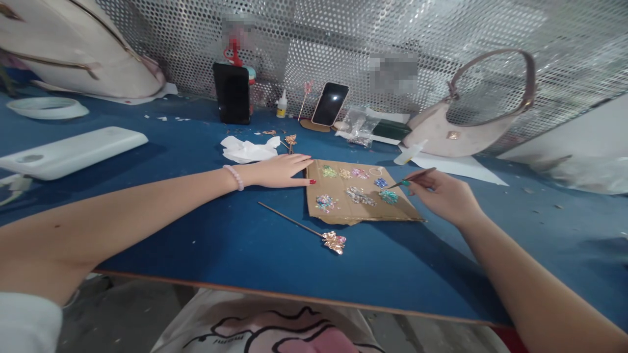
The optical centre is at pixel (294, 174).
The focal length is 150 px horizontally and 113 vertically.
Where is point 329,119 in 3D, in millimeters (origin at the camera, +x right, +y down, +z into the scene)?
(112, -237, 499)

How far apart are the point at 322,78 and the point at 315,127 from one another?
3.359ft

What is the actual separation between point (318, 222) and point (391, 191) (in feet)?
0.623

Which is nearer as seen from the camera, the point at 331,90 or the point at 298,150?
the point at 298,150

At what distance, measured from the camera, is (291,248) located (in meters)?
0.196

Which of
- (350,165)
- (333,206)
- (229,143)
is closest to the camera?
(333,206)

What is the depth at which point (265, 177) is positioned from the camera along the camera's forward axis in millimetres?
252

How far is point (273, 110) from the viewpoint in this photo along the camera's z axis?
574 millimetres

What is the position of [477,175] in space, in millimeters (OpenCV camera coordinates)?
(553, 0, 467)

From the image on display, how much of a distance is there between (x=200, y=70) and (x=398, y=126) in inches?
25.60

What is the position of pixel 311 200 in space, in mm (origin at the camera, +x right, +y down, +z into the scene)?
(27, 57, 254)

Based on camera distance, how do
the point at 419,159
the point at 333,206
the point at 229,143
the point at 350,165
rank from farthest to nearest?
1. the point at 419,159
2. the point at 350,165
3. the point at 229,143
4. the point at 333,206

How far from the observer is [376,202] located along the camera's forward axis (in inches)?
10.96

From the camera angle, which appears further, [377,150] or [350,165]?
[377,150]

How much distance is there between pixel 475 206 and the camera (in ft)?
0.688

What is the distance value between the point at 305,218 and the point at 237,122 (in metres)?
0.388

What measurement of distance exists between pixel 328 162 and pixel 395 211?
0.178 meters

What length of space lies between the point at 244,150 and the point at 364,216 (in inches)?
10.41

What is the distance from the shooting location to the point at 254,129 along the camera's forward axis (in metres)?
0.426

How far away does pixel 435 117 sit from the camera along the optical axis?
428 millimetres

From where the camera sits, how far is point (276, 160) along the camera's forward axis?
0.970 feet

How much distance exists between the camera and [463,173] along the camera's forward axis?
1.489 feet

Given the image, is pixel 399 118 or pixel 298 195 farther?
pixel 399 118
